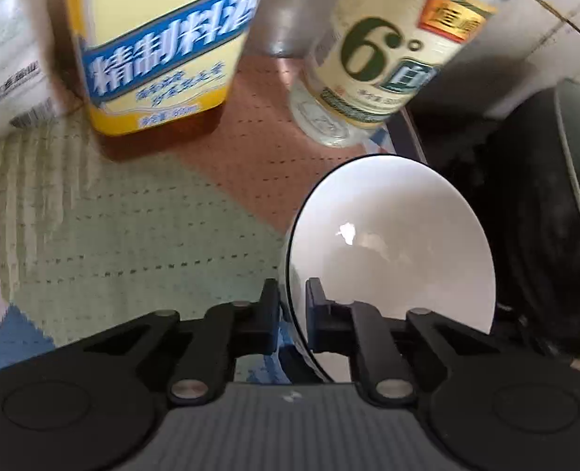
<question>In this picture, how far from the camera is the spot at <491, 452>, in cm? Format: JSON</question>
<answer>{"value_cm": 4.3}</answer>
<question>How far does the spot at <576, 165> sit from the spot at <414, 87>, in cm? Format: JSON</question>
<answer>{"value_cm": 13.5}</answer>
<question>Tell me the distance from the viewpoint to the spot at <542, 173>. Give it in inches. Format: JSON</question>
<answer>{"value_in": 7.3}</answer>
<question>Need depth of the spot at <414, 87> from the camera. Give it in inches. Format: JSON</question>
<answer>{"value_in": 6.5}</answer>
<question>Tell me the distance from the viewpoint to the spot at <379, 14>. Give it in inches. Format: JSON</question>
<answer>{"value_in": 4.7}</answer>
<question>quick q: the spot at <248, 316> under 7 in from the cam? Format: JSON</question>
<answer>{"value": true}</answer>
